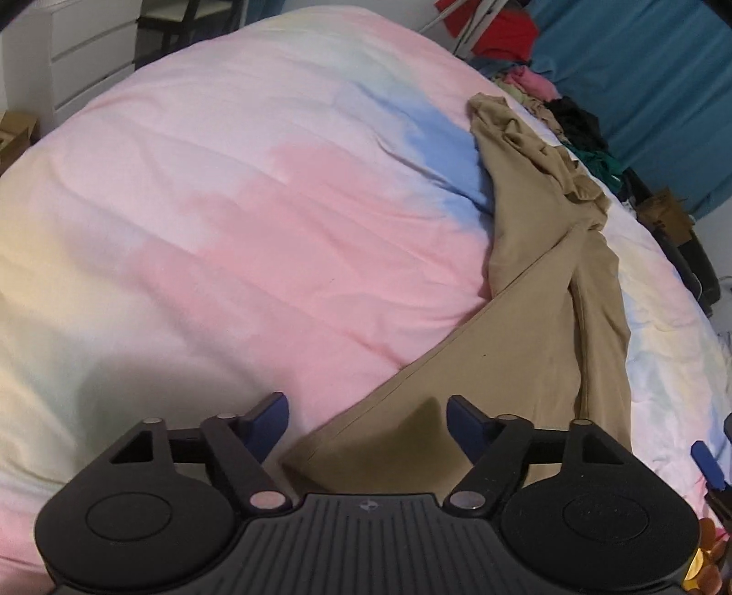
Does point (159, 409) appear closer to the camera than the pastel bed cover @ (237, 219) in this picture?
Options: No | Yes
Yes
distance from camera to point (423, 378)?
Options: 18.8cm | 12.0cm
18.8cm
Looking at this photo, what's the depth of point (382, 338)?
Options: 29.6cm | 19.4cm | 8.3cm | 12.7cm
19.4cm
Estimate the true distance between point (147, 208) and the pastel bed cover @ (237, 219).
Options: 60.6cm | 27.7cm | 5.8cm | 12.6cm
5.8cm
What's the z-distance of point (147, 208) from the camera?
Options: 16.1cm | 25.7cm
16.1cm
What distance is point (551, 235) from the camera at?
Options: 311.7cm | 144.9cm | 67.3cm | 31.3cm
31.3cm
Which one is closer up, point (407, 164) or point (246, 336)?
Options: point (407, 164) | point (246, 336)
point (246, 336)
